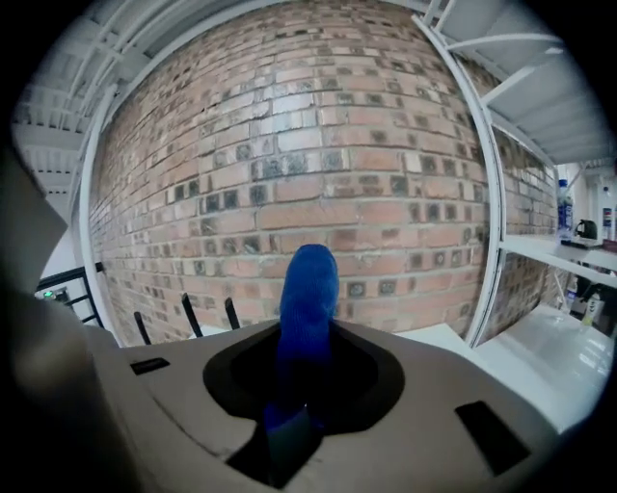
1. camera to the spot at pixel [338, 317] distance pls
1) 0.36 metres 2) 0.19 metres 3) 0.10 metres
1
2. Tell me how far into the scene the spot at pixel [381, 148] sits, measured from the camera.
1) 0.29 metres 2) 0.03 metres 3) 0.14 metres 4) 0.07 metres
1
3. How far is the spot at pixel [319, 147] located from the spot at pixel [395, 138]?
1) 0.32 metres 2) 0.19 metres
2
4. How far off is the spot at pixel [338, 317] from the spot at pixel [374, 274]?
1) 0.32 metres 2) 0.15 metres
2
